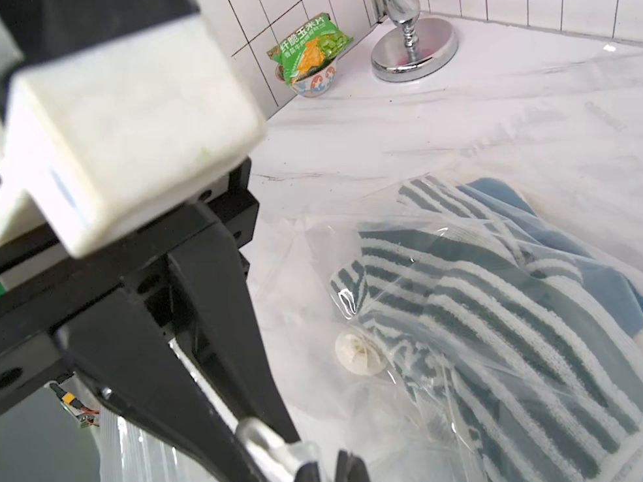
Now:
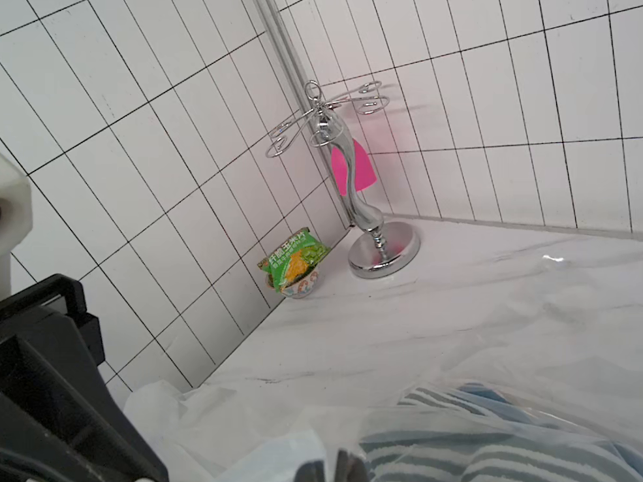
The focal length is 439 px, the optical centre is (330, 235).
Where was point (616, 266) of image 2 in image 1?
out of view
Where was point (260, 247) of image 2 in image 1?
[271, 33]
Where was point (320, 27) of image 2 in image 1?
out of view
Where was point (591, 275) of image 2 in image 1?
out of view
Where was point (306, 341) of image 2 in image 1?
[315, 141]
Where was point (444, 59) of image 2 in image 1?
out of view
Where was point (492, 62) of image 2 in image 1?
out of view
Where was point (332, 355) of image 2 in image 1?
[342, 158]
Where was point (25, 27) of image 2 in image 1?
out of view
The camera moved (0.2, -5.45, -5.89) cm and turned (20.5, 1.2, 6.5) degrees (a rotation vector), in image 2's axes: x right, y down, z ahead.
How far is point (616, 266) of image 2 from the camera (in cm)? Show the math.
Match in image 1: out of view, so can't triangulate
Depth ≈ 62.6 cm
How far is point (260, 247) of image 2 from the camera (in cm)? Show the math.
Match in image 1: (271, 33)
Lens distortion: small, but non-square pixels can throw off triangulation
Depth ≈ 96.1 cm
